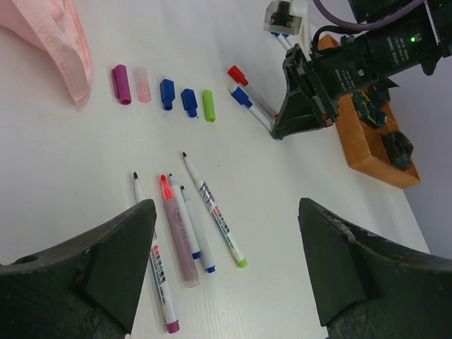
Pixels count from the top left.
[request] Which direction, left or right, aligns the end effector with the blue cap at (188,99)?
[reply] left
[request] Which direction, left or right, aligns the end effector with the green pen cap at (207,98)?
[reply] left
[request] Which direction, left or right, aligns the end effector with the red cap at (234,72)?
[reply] right
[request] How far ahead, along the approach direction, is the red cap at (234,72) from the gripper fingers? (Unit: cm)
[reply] 29.0
